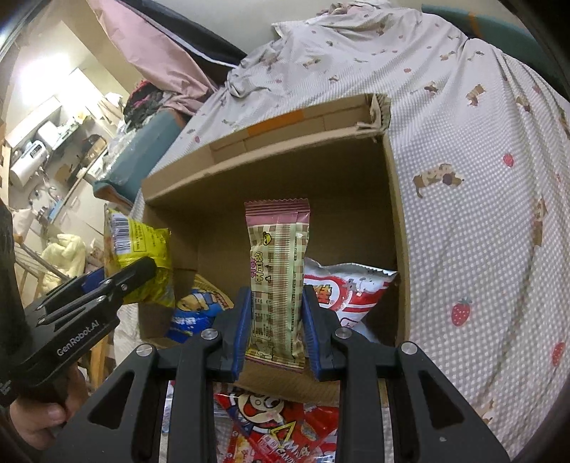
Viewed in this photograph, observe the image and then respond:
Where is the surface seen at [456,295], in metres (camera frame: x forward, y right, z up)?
(0.155, 0.178, -0.057)

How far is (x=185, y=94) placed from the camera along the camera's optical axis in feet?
2.43

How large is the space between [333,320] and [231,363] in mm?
46

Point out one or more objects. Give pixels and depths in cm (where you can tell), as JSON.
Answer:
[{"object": "blue bag", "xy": [192, 313], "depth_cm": 23.7}, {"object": "open cardboard box", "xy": [395, 221]}]

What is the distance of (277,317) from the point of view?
110 millimetres

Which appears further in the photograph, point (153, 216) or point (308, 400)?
point (153, 216)

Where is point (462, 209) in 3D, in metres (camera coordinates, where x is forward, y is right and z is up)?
(0.183, 0.215, 0.032)

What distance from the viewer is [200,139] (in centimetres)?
59.4

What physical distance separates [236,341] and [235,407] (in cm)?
12.2

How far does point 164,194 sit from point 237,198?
8.8 cm

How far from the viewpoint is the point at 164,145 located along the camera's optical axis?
62.2 centimetres

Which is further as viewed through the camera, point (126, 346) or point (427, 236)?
point (126, 346)

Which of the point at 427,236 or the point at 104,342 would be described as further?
the point at 104,342

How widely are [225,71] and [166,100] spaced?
44.9cm

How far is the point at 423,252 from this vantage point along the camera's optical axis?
7.75 inches

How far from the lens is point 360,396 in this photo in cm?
4.6

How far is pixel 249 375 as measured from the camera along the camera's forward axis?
0.16 m

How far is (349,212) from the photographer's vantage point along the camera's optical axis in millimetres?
225
